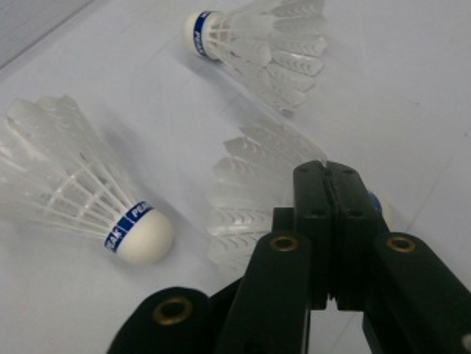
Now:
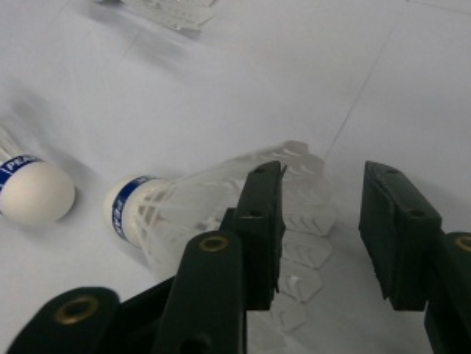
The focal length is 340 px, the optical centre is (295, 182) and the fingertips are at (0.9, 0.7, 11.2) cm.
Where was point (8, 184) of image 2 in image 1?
[132, 231]
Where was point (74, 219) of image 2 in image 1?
[168, 261]
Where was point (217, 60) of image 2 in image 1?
[307, 142]
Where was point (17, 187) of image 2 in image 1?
[139, 234]
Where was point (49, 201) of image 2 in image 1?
[157, 246]
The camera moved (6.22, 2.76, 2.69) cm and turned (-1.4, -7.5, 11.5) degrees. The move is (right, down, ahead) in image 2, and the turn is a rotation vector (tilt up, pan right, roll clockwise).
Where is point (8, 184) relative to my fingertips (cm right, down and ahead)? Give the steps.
In image 1: (132, 231)
Lens distortion: small
With the camera's turn undone = (132, 231) rotated by (1.4, 7.5, -11.5) degrees = (195, 246)
Parallax in x = 195 - 8 = 187 px
Pixels from centre = 195 - 295 = -100 px
Depth = (focal length * move right - pixels from centre * move ahead) / parallax = (340 * 6.22 - (-100) * 2.69) / 187 = (2114.8 - (-269)) / 187 = 2383.8 / 187 = 12.7 cm
Right of the camera = (x - centre x) * depth / focal length = (8 - 295) * 12.7 / 340 = -10.7 cm
Down from the camera = (y - centre y) * depth / focal length = (184 - 182) * 12.7 / 340 = 0.1 cm
Offset = (right, down, depth) - fingertips = (-10.7, 0.1, 12.7) - (0.9, 0.7, 11.2) = (-11.6, -0.6, 1.5) cm
Is that point where the fingertips would close? no
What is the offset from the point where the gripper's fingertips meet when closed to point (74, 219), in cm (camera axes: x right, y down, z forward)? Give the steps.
In image 1: (168, 261)
Lens distortion: small
With the camera's turn undone = (168, 261) rotated by (1.4, 7.5, -11.5) degrees = (233, 268)
Parallax in x = 233 - 74 = 159 px
Pixels from centre = 233 - 295 = -62 px
Depth = (focal length * move right - pixels from centre * move ahead) / parallax = (340 * 6.22 - (-62) * 2.69) / 159 = (2114.8 - (-166.78)) / 159 = 2281.58 / 159 = 14.3 cm
Right of the camera = (x - centre x) * depth / focal length = (74 - 295) * 14.3 / 340 = -9.3 cm
Down from the camera = (y - centre y) * depth / focal length = (219 - 182) * 14.3 / 340 = 1.6 cm
Offset = (right, down, depth) - fingertips = (-9.3, 1.6, 14.3) - (0.9, 0.7, 11.2) = (-10.2, 0.9, 3.1) cm
Is that point where the fingertips would close? no
